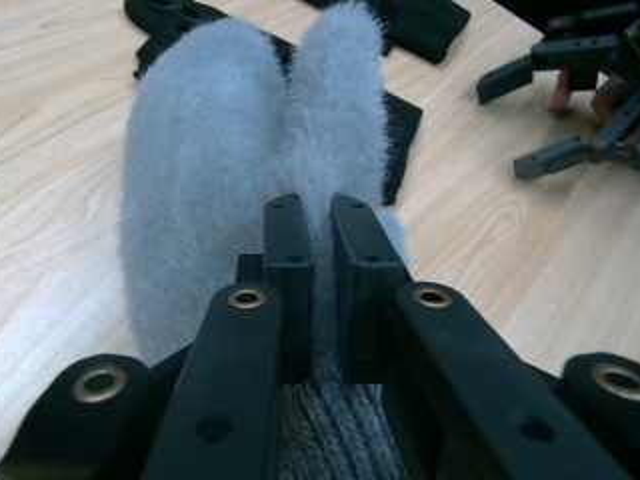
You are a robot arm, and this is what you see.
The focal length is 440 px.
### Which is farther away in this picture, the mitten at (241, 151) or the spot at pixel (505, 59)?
It would be the spot at pixel (505, 59).

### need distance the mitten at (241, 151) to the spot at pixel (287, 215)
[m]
~0.052 m

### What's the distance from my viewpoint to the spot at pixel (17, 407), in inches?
It's about 6.5 in away.

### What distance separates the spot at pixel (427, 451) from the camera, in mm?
I'd estimate 68 mm.

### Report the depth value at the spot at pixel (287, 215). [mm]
108 mm.

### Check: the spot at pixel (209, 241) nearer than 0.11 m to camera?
no

